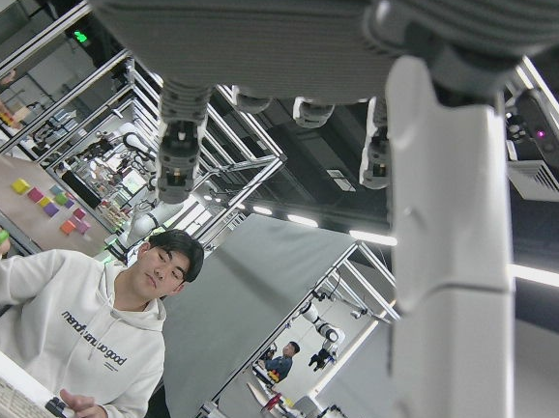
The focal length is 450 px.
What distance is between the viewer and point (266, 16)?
8.0 centimetres

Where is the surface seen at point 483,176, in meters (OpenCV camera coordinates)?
(0.033, -0.005, 0.073)

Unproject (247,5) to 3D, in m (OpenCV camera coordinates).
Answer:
(-0.006, -0.036, 0.078)

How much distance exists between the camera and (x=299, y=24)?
0.267ft

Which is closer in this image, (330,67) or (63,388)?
(330,67)

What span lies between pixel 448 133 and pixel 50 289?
1.394 metres

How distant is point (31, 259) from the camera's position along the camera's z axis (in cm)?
129.1

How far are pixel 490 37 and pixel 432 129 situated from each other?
0.016m

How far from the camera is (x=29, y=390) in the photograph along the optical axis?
106.3cm

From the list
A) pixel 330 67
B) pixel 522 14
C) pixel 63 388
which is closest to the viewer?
pixel 522 14

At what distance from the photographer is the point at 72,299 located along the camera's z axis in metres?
1.283

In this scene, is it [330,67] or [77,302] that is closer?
[330,67]

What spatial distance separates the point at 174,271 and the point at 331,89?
1.346 m

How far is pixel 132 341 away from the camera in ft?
4.321

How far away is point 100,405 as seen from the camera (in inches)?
45.58

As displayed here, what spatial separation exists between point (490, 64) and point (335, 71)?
1.33 inches

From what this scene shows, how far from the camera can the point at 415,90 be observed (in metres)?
0.077

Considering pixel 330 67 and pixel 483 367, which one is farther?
pixel 330 67

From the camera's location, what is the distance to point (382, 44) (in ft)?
0.271

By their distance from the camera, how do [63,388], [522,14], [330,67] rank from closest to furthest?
[522,14]
[330,67]
[63,388]

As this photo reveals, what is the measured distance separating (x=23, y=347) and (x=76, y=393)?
0.630ft

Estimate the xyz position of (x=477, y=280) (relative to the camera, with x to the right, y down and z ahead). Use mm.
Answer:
(32, 12, 73)

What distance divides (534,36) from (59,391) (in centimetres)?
140.3
